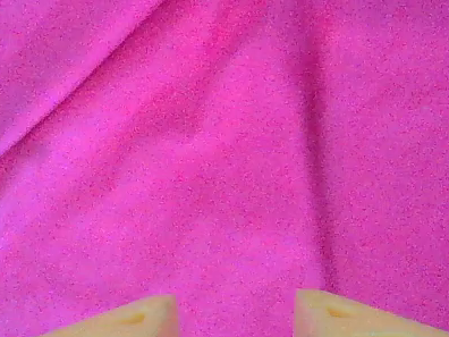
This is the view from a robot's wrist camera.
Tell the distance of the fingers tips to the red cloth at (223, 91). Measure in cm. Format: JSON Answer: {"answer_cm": 14}
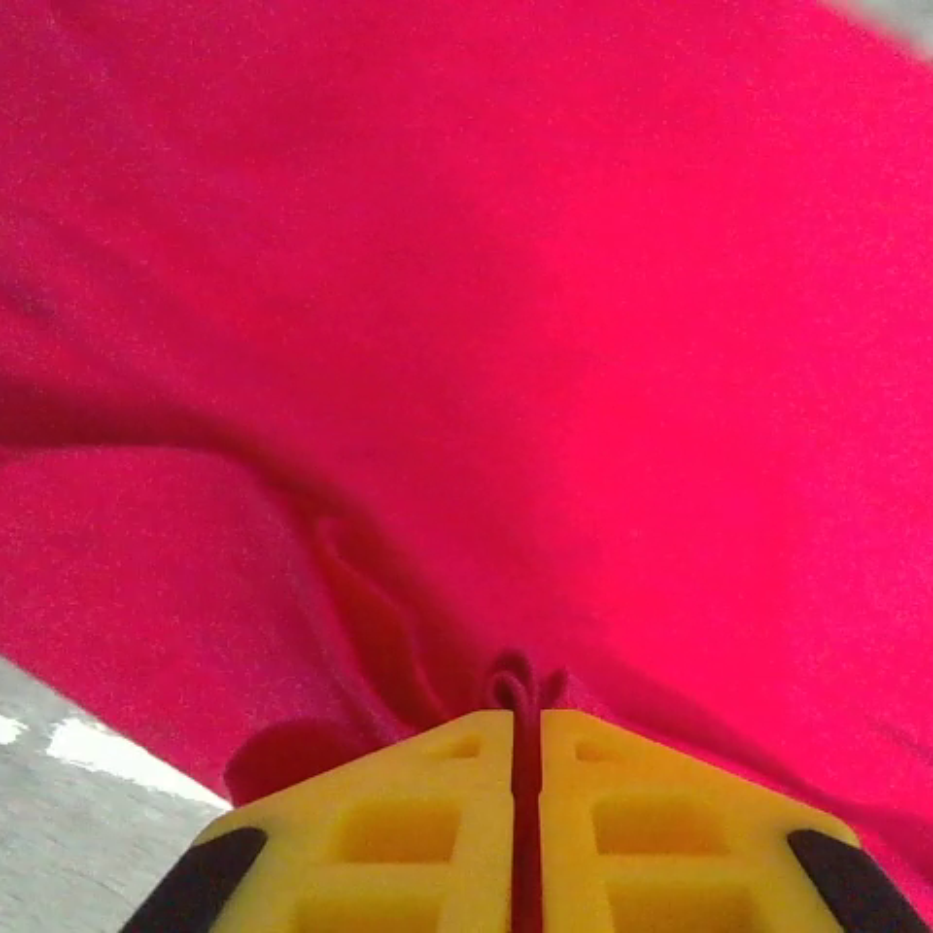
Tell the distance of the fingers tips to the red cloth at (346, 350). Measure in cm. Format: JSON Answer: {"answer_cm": 12}
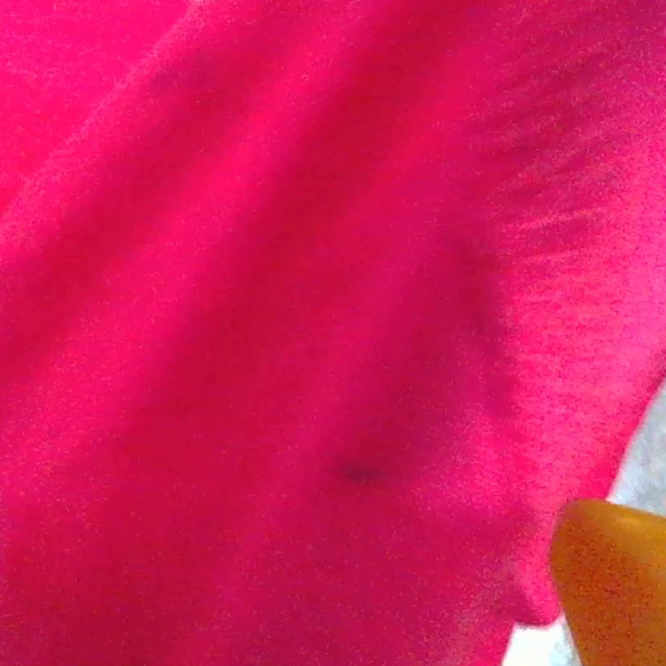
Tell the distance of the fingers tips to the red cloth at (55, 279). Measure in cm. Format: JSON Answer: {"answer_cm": 11}
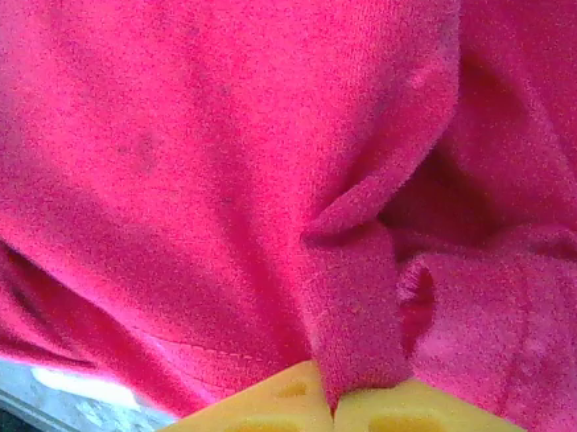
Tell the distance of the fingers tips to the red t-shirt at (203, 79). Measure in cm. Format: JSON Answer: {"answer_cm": 12}
